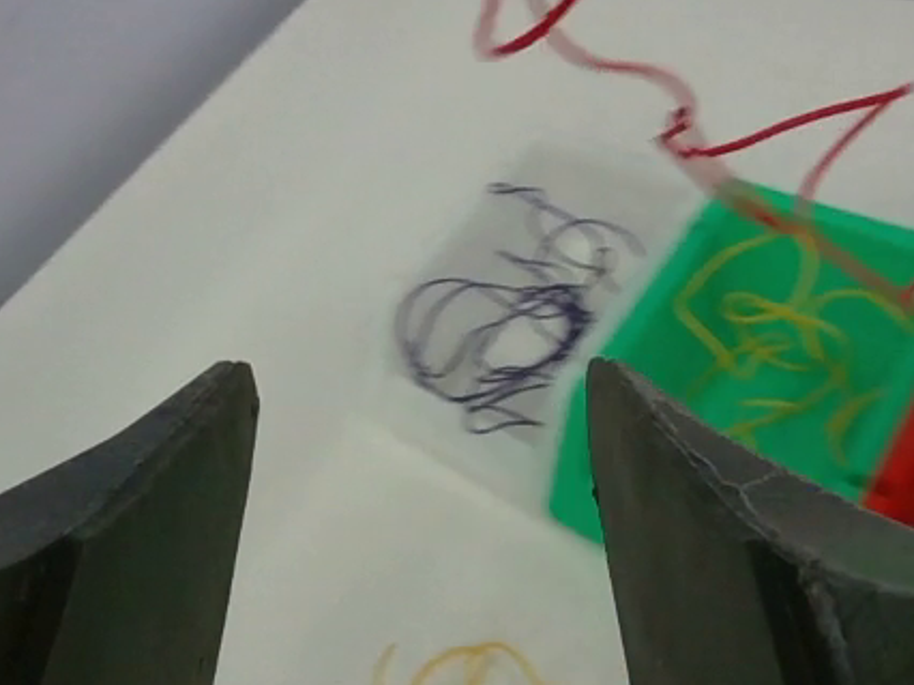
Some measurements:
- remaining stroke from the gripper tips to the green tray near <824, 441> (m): 0.130
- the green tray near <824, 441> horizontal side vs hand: right
